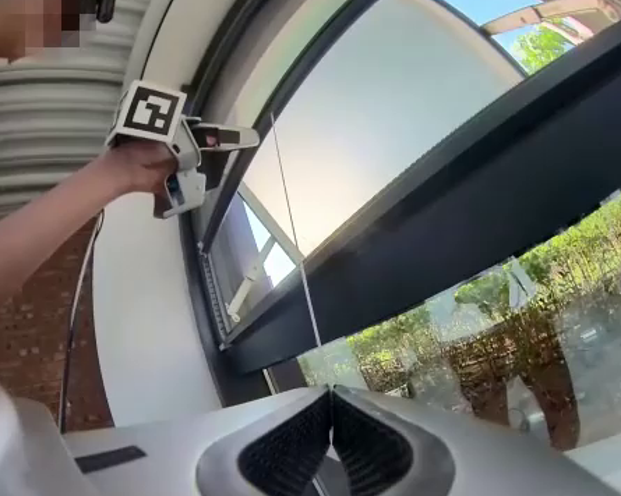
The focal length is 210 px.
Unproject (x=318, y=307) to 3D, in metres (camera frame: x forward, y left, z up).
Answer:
(0.233, -0.009, -0.067)

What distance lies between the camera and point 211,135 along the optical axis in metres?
0.25

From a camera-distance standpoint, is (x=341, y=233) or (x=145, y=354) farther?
(x=145, y=354)

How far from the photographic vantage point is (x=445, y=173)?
13.1cm

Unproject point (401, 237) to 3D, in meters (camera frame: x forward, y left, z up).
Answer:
(0.161, -0.072, 0.010)

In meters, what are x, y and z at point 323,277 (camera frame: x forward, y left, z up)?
(0.224, -0.013, -0.032)

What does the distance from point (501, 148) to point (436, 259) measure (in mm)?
93

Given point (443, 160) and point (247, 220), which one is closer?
point (443, 160)

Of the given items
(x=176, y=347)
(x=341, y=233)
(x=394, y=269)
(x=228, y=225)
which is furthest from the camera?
(x=228, y=225)

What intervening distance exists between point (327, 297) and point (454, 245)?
13.6 cm

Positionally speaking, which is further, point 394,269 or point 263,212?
point 263,212

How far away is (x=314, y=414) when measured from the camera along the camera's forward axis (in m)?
0.08

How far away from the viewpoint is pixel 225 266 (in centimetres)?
56.6

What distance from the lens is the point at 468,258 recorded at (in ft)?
0.42

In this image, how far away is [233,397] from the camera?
1.317ft

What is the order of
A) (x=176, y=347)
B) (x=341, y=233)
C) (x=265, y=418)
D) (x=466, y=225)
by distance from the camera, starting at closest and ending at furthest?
(x=265, y=418) < (x=466, y=225) < (x=341, y=233) < (x=176, y=347)

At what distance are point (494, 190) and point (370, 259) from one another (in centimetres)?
11.2

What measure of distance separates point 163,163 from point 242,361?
381mm

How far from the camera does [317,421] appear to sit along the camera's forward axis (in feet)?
0.26

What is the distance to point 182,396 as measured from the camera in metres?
0.37

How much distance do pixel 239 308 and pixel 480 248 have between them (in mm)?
523

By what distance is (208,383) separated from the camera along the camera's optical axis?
0.42m

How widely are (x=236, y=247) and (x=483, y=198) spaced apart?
62.8 cm
